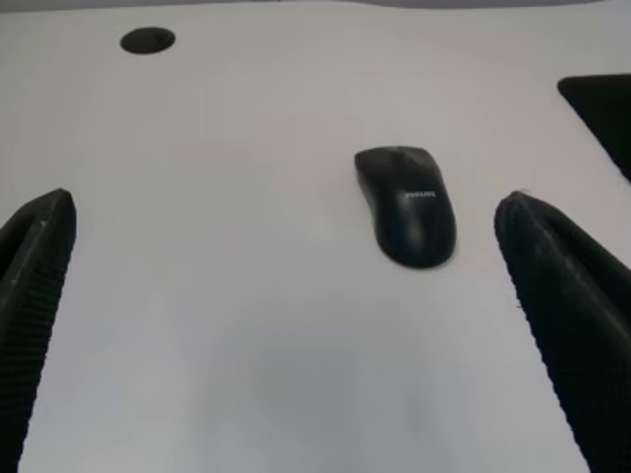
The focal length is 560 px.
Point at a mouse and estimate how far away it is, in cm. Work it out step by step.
Pixel: (397, 169)
Edges: (373, 216), (446, 194)
Span in the image = sqrt((446 - 373)^2 + (216 - 194)^2) = 76 px
Real span ≈ 5.1 cm
Distance = focal length * real span / span in the image = 560 * 5.1 / 76 = 37.6 cm
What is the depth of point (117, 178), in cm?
45.0
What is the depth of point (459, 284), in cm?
37.1
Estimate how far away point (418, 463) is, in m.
0.291
